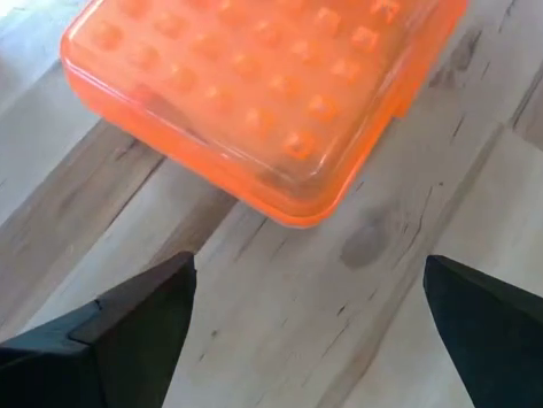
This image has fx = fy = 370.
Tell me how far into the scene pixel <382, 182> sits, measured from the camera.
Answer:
198 mm
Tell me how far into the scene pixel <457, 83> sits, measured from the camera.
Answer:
213 mm
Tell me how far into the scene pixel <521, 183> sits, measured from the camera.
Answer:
197 mm
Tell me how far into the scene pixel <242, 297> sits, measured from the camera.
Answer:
185 mm
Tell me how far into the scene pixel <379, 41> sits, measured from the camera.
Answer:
142 mm
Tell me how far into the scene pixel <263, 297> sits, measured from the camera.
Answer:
184 mm
